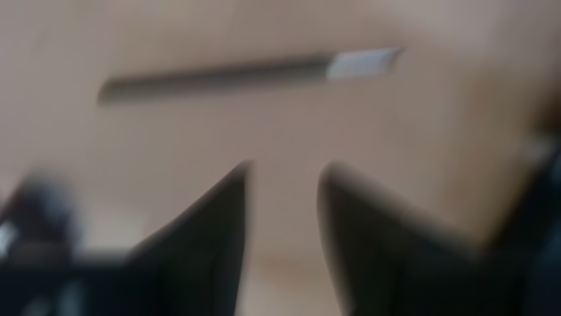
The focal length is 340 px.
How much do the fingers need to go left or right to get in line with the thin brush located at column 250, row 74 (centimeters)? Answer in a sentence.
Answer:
Centering the tool tip on the thin brush located at column 250, row 74 calls for a sideways translation of 1.4 cm to the left.
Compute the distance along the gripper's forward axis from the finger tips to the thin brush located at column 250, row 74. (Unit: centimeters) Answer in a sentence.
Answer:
Along the tool axis, the thin brush located at column 250, row 74 sits beyond the tool tip by 5.8 cm.
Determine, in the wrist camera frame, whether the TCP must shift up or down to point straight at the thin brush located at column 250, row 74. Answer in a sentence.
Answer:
From the wrist cam's viewpoint, getting the tool on the thin brush located at column 250, row 74 means going up.
